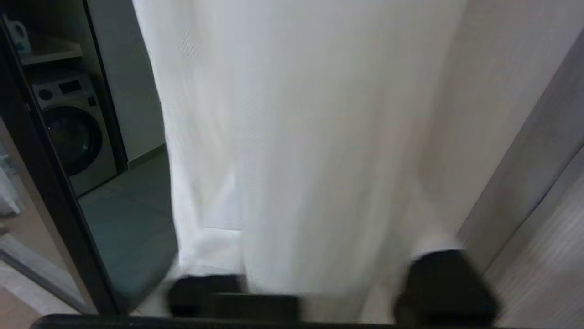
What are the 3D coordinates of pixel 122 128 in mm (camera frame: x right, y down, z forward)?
(-1349, -316, 2279)

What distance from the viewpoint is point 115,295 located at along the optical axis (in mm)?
1332

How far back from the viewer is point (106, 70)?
6.744 ft

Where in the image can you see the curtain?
(319, 137)

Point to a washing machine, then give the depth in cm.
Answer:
(73, 128), 198.2 cm

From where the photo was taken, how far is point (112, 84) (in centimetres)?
212.9

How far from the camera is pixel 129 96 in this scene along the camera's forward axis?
2256mm

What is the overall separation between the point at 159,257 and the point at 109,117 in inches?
45.69

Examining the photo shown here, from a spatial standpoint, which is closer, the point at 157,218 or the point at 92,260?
the point at 92,260

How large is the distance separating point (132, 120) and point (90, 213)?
770 mm

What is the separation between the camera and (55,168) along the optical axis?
0.939 metres

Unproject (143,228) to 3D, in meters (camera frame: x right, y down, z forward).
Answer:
(-1.004, 0.400, 1.945)

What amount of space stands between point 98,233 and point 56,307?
0.538 m

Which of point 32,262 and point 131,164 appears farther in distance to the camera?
point 131,164

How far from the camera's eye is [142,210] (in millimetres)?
2078

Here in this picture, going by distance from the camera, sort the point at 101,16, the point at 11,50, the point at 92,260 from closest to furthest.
the point at 11,50 → the point at 92,260 → the point at 101,16

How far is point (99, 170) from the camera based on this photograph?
2.225 metres

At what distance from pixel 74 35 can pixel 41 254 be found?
1.465 metres

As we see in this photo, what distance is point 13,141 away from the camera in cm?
82.3
